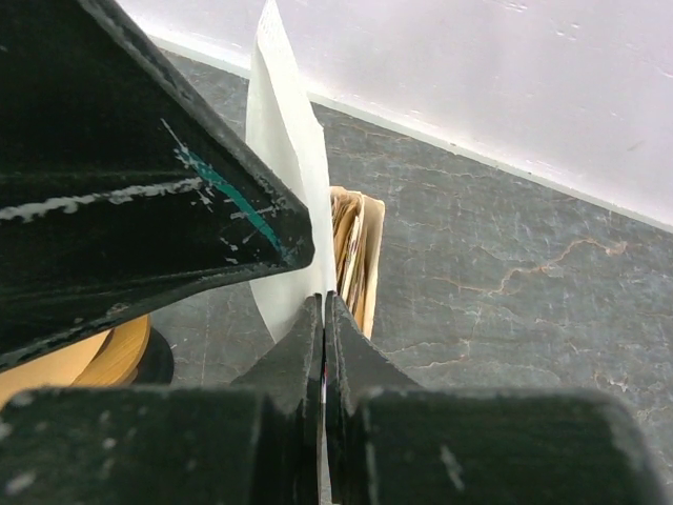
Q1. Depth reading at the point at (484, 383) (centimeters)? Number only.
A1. 46.5

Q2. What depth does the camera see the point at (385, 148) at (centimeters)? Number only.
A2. 57.8

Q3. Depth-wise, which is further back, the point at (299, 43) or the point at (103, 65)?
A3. point at (299, 43)

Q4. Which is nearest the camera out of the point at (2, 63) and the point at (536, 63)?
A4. point at (2, 63)

